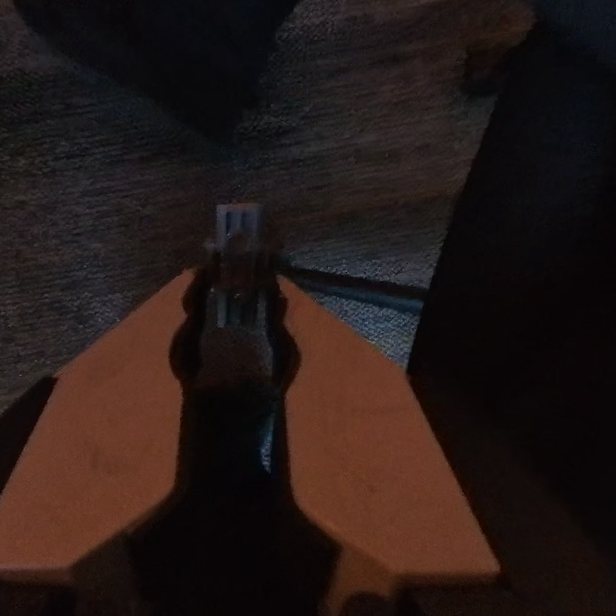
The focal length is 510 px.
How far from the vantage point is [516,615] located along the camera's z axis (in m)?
0.06

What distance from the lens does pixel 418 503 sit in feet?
0.24

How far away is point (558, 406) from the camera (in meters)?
0.18

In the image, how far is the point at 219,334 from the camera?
671mm

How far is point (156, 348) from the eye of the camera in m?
0.10

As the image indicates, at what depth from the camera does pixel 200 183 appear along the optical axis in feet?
2.19

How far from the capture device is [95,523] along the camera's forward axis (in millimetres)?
64
